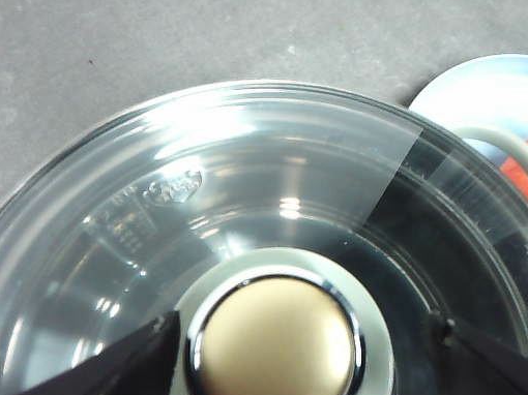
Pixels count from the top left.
**With depth held fixed, what translation aligns the gripper with the plate at (525,94), in cm? Tell me briefly.**
I'd say 17.6 centimetres right and 4.1 centimetres up.

**fingertips—the lid at (214,192) distance, in cm? Tell me briefly.**
I estimate 10.2 centimetres.

**how far forward along the tool axis is the plate at (525,94) relative to the finger tips
[cm] Tell me briefly.**
About 27.5 centimetres, forward only.

